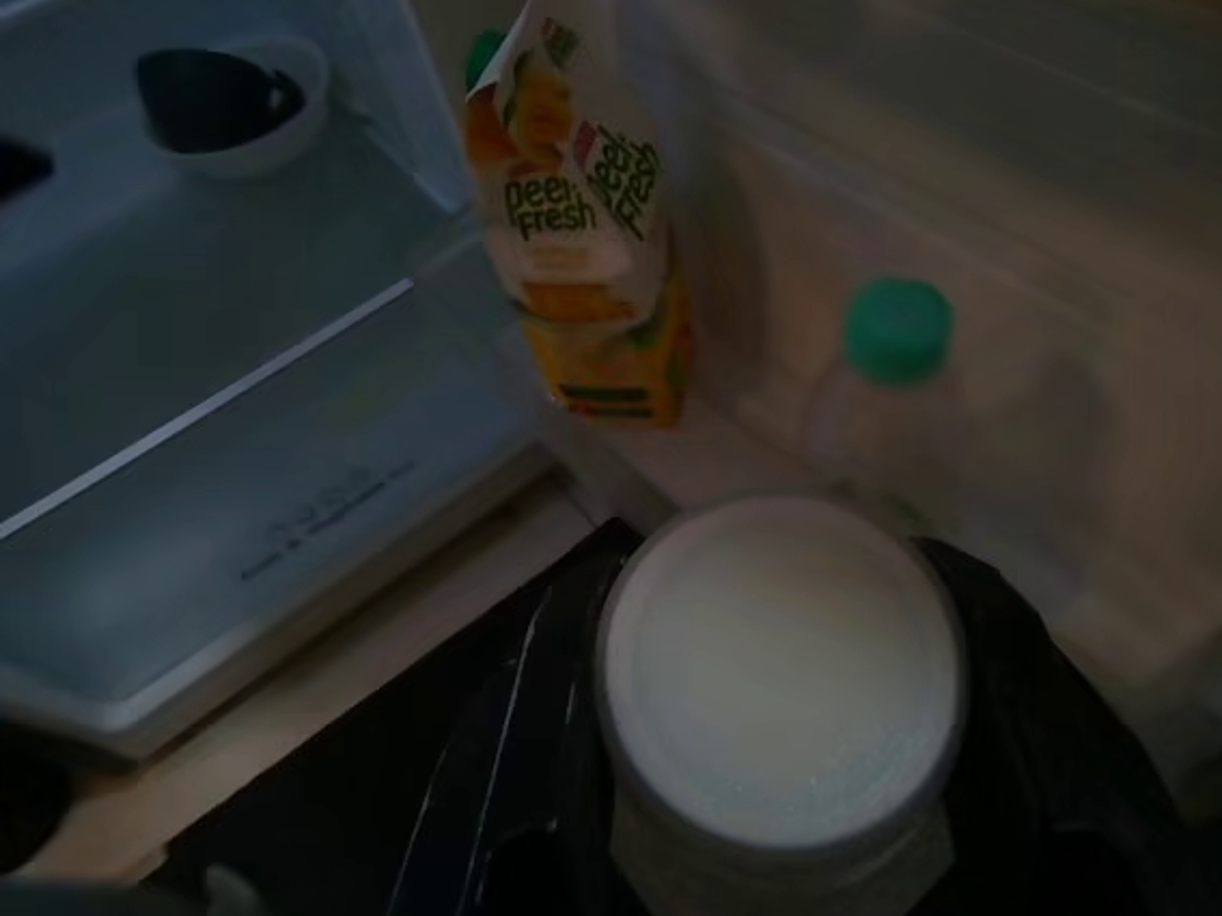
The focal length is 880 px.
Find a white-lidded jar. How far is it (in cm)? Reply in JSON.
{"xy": [776, 697], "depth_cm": 7.8}
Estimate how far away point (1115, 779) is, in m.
0.069
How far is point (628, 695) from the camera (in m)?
0.078
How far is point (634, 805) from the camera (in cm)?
7.6
